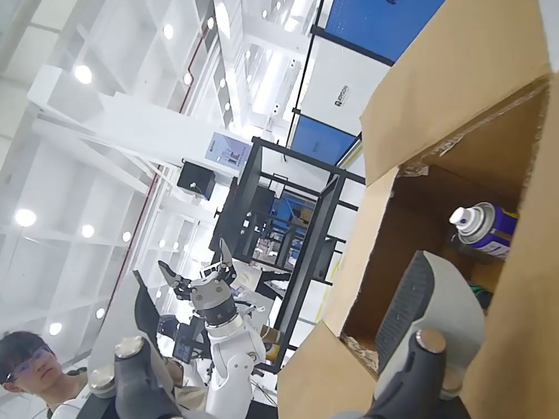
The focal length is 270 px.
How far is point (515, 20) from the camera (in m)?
0.159
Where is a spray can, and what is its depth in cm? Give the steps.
Position in the image: (480, 223)
Opposite edges: (474, 249), (491, 203)
Size in the image = sqrt((491 - 474)^2 + (249 - 203)^2) = 49 px
True size ≈ 4.6 cm
Depth = focal length * true size / size in the image = 270 * 4.6 / 49 = 25.3 cm
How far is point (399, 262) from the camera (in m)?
0.418
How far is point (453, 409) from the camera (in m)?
0.078
